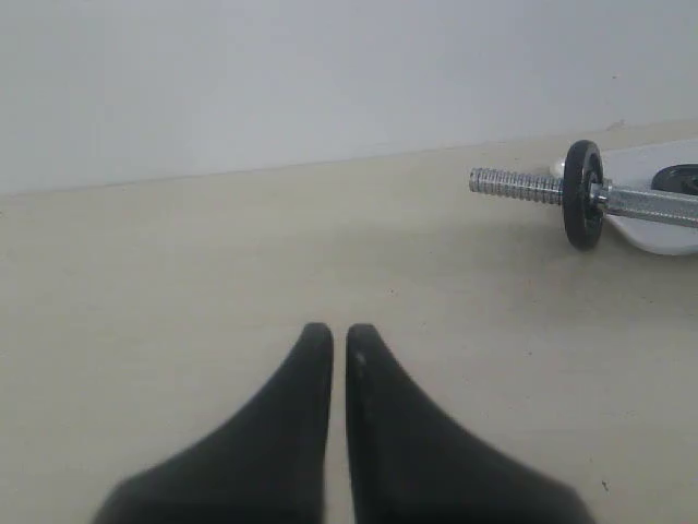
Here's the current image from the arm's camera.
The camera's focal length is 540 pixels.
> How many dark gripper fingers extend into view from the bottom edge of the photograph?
Two gripper fingers
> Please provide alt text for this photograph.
A dark two-fingered gripper faces a pale surface, with a partly visible metal dumbbell and a white object at the right.
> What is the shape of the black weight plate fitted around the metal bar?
The weight plate is a round, flat disc.
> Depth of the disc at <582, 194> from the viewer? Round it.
0.43 m
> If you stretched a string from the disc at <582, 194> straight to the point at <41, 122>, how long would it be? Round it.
0.61 m
